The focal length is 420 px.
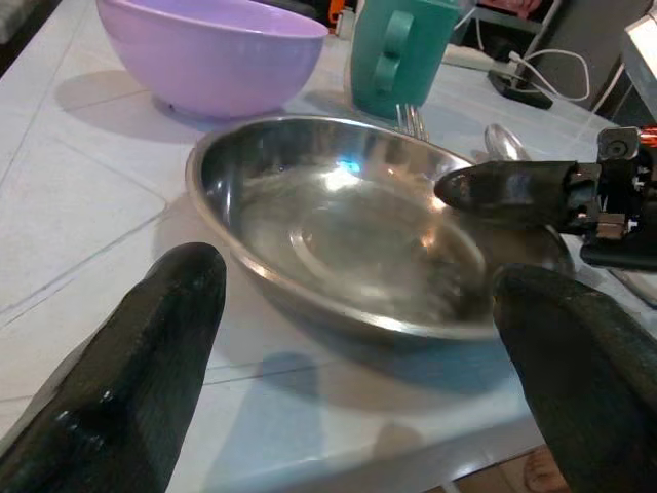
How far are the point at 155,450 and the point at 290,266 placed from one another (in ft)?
0.370

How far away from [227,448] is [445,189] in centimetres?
16.0

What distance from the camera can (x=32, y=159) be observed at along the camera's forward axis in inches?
7.87

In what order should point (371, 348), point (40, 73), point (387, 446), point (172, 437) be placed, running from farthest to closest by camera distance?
point (40, 73) → point (371, 348) → point (387, 446) → point (172, 437)

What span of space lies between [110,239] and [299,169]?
0.100 meters

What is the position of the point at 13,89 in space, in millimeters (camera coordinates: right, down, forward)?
(-199, -98, 260)

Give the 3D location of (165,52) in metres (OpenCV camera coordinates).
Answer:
(-0.091, -0.105, 0.226)

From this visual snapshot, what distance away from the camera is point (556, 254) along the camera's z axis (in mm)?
178

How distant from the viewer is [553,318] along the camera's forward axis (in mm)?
76

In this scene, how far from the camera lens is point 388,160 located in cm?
24.1

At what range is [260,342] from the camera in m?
0.141

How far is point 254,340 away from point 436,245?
0.110m

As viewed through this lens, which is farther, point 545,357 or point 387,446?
point 387,446

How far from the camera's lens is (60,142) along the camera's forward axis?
0.715ft

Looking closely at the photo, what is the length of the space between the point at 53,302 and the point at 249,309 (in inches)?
2.49

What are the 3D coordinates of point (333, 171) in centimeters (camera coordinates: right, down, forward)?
(0.0, -4.2, 23.3)

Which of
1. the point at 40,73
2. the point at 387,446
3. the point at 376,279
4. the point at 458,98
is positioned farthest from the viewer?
the point at 458,98

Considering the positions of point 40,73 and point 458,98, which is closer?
point 40,73

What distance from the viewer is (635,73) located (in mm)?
195

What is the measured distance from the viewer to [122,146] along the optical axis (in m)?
0.229

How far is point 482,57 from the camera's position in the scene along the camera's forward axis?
762 millimetres

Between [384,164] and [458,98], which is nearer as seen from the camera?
[384,164]

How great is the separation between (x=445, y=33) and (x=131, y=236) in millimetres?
283
